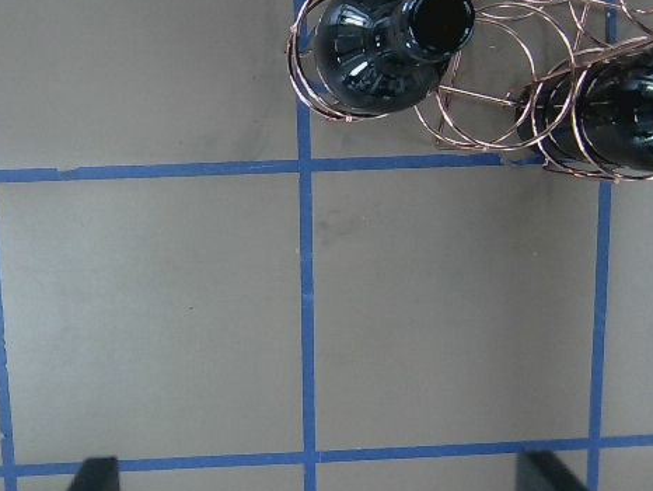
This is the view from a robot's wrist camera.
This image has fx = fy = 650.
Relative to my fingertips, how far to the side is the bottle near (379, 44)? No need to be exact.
Right by 4 cm
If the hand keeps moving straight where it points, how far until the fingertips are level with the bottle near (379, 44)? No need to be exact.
Approximately 17 cm
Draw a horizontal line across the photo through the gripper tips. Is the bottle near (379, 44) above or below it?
Above
